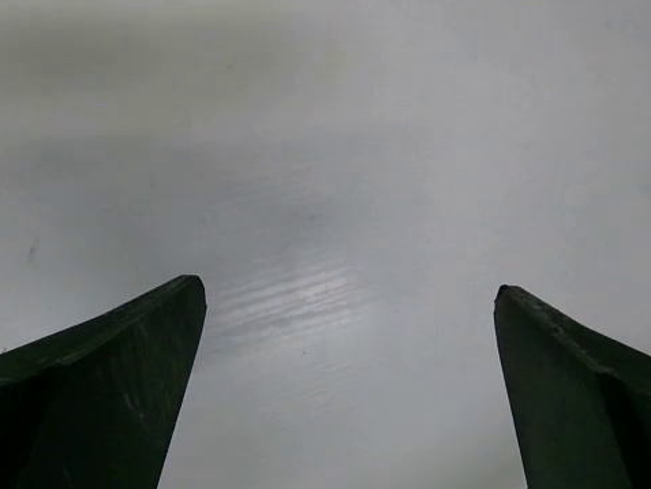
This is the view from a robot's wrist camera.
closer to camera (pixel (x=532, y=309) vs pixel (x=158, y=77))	pixel (x=532, y=309)
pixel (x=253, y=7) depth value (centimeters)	23
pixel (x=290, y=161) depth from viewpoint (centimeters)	25
